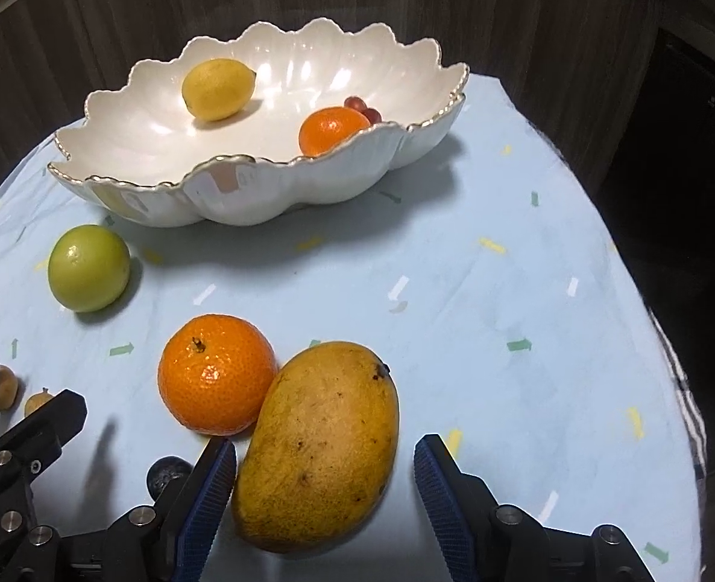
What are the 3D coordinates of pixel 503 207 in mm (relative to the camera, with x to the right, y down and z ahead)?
(90, -53, 214)

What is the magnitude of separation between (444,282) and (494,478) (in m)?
0.094

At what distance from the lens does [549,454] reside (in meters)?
0.127

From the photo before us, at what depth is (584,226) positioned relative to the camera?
0.202 metres

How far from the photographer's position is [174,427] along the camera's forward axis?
0.439 ft

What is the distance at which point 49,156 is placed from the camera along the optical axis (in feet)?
0.948

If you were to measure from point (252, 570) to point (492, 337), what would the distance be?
0.138m

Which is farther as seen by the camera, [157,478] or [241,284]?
[241,284]

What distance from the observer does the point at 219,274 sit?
186 mm

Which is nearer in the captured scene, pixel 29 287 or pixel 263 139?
pixel 29 287

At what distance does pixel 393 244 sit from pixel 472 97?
219mm

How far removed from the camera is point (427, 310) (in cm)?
17.0

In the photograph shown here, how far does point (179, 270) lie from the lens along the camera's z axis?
0.613ft

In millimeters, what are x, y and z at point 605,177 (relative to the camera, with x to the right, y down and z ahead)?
(520, -255, 632)

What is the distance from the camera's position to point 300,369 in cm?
11.7

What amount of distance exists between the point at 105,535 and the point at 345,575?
0.083m

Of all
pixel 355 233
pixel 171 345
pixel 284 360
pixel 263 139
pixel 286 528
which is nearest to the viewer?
pixel 286 528

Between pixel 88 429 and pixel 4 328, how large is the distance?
0.383 ft

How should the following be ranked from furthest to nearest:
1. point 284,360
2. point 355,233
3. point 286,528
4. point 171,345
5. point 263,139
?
point 263,139 → point 355,233 → point 284,360 → point 171,345 → point 286,528

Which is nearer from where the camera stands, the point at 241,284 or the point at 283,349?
the point at 283,349

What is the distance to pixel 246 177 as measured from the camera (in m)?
0.138

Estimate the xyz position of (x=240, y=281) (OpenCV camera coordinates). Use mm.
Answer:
(-59, -6, 183)

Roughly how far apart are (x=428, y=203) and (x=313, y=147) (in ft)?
0.244
